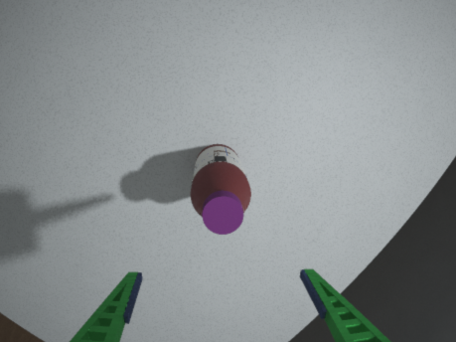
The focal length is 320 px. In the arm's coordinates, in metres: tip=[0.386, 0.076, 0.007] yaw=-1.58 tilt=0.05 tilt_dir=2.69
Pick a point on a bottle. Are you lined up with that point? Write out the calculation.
Bottle: pixel (221, 189)
Where the gripper would land: (217, 207)
Gap right in the picture: about 0.003 m
Gap up in the picture: about 0.007 m
Picture right, in the arm's axes = (cos(yaw), sin(yaw)) = (cos(-1.58), sin(-1.58)) = (-0.009, -1.000)
Picture up, in the arm's axes = (-sin(yaw), cos(yaw)) = (1.000, -0.009)
Move = gap right * picture right + gap up * picture up = 0.003 * (-0.009, -1.000) + 0.007 * (1.000, -0.009) = (0.007, -0.003) m
Target = tip + move = (0.386, 0.076) + (0.007, -0.003) = (0.393, 0.073) m
Distance to move = sqrt(0.007^2 + (-0.003)^2) = 0.008 m
Lined up (within 0.02 m)? 0.008 < 0.02, so yes
